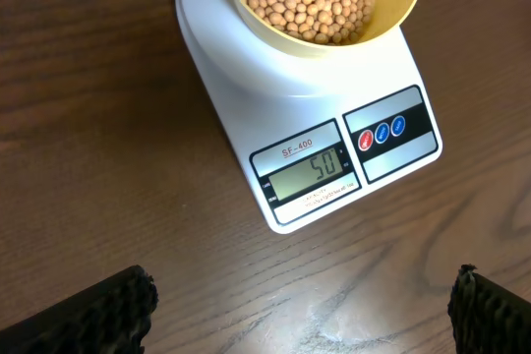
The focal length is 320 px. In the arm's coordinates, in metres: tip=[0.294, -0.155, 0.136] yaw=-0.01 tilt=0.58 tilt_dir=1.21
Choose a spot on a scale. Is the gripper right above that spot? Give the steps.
Scale: at (328, 118)
Where the gripper would land: (261, 239)
Error right in the image ≈ 0.043 m
Error up in the image ≈ 0.086 m
Image right, in the arm's axes = (cos(yaw), sin(yaw)) = (cos(-0.01), sin(-0.01)) = (1.000, -0.010)
Image up, in the arm's axes = (-sin(yaw), cos(yaw)) = (0.010, 1.000)
Move = error right * image right + error up * image up = 0.043 * (1.000, -0.010) + 0.086 * (0.010, 1.000) = (0.044, 0.086) m
New position = tip + move = (0.294, -0.155) + (0.044, 0.086) = (0.338, -0.069) m
Distance to move = sqrt(0.044^2 + 0.086^2) = 0.097 m
Lined up (within 0.02 m)? 0.097 >= 0.02, so no
